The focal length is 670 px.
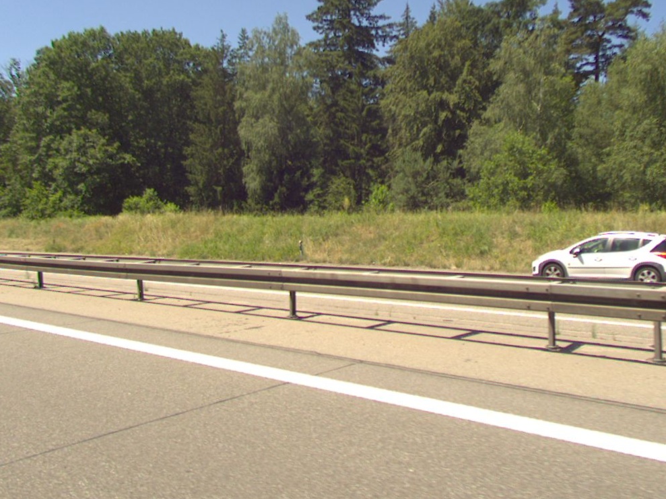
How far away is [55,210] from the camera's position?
74.8m

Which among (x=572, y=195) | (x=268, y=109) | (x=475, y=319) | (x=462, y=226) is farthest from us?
(x=268, y=109)

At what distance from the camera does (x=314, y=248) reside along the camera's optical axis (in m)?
36.5

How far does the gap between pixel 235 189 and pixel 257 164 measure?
15.5 feet

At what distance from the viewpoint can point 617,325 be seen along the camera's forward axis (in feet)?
30.7

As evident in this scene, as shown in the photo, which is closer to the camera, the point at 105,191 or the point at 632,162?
the point at 632,162

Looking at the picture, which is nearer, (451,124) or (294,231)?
(294,231)

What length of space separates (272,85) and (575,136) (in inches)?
1094

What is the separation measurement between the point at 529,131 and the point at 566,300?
39.1m

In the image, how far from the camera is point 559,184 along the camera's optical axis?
136 ft

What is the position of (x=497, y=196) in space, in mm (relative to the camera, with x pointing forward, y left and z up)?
(40748, -9981, 3165)

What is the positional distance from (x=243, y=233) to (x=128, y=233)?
1236 centimetres

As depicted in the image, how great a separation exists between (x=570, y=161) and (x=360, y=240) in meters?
20.4

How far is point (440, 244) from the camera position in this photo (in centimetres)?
3214

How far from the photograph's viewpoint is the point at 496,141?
4639 cm

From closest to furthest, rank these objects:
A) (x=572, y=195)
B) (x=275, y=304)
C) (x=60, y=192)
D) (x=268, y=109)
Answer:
(x=275, y=304) → (x=572, y=195) → (x=268, y=109) → (x=60, y=192)

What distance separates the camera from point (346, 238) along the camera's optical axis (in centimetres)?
3645

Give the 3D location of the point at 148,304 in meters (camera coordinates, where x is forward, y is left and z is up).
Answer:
(11.94, 3.28, -0.94)

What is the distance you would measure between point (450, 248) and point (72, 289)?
19762mm

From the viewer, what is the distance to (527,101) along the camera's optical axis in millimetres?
43083

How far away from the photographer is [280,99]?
59.9 meters

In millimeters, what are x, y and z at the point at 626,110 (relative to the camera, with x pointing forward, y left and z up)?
(40902, -17930, 8265)

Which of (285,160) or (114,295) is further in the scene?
(285,160)
